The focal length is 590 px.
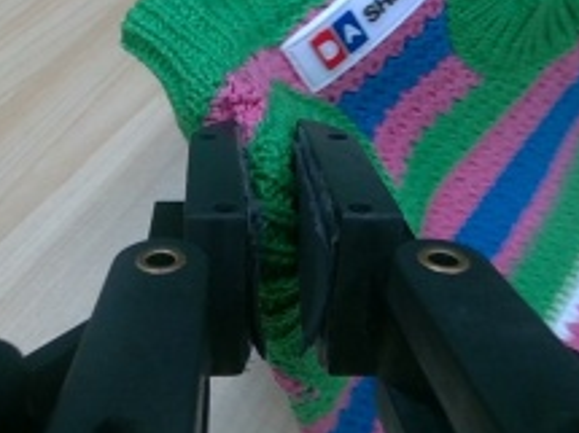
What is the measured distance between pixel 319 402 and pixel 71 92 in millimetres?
153

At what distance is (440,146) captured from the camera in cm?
17.2

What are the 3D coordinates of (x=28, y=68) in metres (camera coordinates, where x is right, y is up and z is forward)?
(-0.106, 0.060, 0.225)

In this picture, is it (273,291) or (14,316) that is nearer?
(273,291)

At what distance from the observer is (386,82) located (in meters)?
0.143

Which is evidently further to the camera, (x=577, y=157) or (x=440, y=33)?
(x=577, y=157)

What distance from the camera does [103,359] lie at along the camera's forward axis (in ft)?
0.191

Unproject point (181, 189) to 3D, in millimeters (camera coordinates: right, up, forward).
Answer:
(-37, 9, 197)

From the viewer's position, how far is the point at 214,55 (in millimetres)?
104

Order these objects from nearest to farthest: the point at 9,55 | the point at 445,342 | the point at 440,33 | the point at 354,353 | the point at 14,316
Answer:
the point at 445,342 → the point at 354,353 → the point at 440,33 → the point at 14,316 → the point at 9,55

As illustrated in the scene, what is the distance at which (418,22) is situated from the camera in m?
0.138

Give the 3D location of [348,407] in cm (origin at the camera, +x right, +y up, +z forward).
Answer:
(1.4, -4.6, 14.7)

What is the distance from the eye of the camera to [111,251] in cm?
18.6

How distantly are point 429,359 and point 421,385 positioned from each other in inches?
0.47

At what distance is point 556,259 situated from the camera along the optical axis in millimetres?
180

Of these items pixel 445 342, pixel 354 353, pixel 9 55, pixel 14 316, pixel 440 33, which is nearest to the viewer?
pixel 445 342

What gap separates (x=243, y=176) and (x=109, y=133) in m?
0.137

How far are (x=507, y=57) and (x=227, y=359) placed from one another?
0.128 m

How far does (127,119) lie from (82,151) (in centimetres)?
2.1

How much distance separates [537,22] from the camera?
0.167 meters

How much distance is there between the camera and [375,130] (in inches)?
5.85

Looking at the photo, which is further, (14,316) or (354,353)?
(14,316)

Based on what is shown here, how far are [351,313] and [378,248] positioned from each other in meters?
0.010
